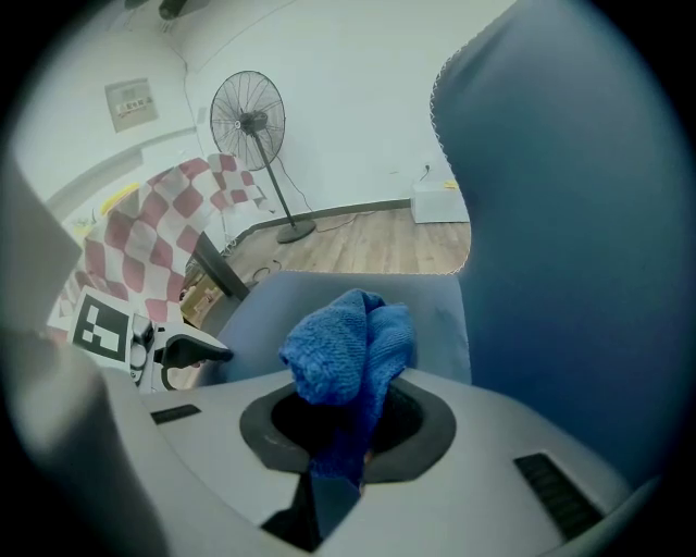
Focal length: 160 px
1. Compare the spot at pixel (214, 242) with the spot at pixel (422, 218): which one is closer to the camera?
The spot at pixel (422, 218)
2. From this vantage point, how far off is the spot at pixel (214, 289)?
117.0 cm
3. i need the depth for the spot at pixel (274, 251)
138.5 cm
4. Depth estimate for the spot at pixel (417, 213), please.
114.6 cm
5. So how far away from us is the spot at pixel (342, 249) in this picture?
115.8 cm
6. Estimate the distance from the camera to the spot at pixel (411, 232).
113.9 cm
